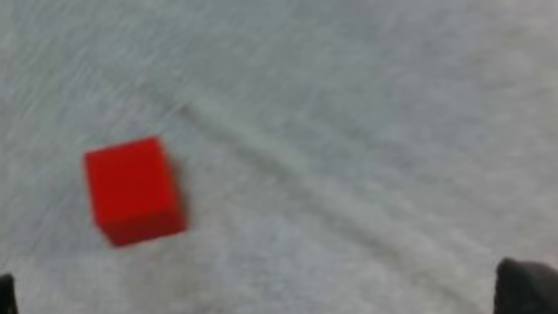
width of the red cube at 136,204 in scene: 0.039 meters
